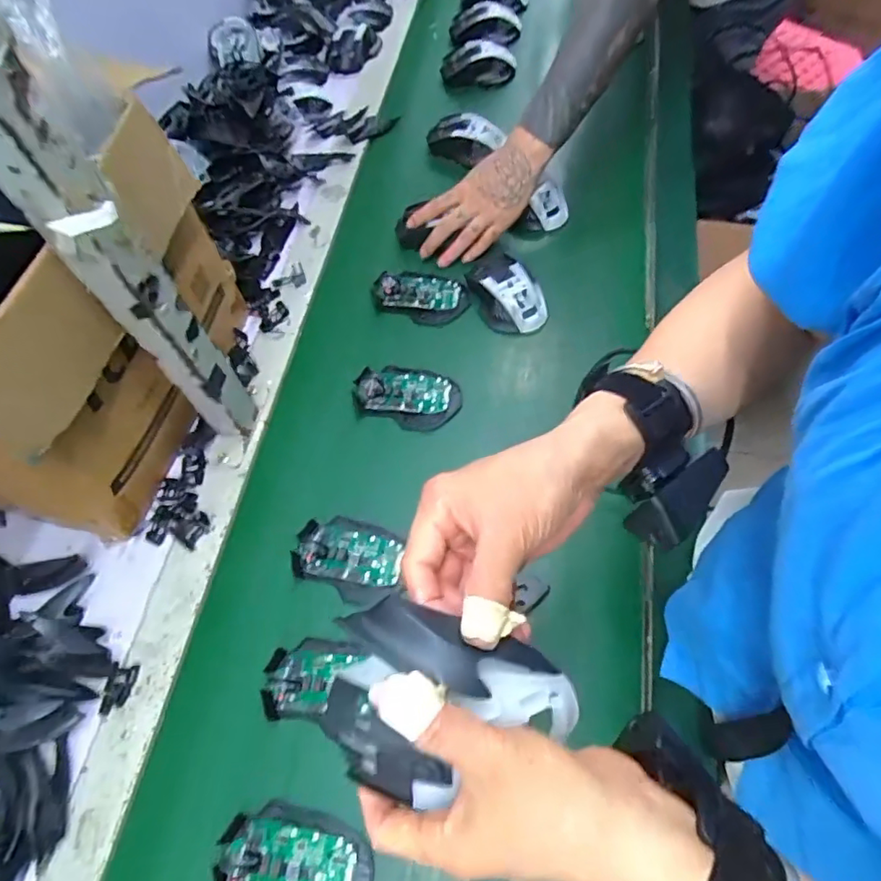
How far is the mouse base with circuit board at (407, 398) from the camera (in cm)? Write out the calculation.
Edges: (352, 390), (461, 406)
Actual span ≈ 12.0 cm
Span in pixels = √((461 − 352)² + (406 − 390)²) = 110 px
Focal length ≈ 570 px
Distance from the camera = focal length × actual span ÷ span in pixels = 570 × 12.0 ÷ 110 = 62.2 cm
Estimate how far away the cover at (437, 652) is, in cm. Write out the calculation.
Edges: (379, 601), (560, 673)
Actual span ≈ 8.9 cm
Span in pixels = √((560 − 379)² + (673 − 601)²) = 195 px
Distance from the camera = focal length × actual span ÷ span in pixels = 570 × 8.9 ÷ 195 = 26.0 cm
